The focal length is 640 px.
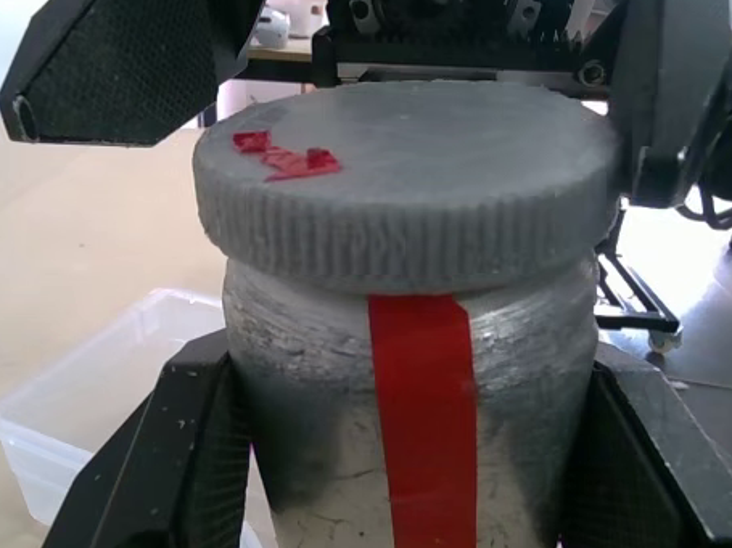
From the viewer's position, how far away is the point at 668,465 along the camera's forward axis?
62 millimetres

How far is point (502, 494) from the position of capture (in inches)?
2.79

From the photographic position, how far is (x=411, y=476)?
2.69 inches

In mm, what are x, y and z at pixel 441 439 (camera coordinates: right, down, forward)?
(8, 17, 66)

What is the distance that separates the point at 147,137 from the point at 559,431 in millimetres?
74

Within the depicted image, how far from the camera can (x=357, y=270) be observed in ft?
0.20

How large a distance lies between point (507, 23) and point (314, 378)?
0.09 meters

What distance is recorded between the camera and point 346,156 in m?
0.07

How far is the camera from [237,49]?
122 millimetres

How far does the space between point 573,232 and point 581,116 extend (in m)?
0.02

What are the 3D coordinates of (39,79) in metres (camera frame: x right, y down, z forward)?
(-0.040, -0.024, 0.078)

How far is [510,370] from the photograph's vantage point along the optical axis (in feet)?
0.21

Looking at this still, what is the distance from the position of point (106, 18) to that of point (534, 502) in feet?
0.28

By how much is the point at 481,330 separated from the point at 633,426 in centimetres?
2.2

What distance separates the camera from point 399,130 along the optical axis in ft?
0.25

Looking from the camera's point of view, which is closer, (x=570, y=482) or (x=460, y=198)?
(x=460, y=198)

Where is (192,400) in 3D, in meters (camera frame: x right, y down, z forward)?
(-0.020, 0.015, 0.072)

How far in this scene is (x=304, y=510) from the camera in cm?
7.7
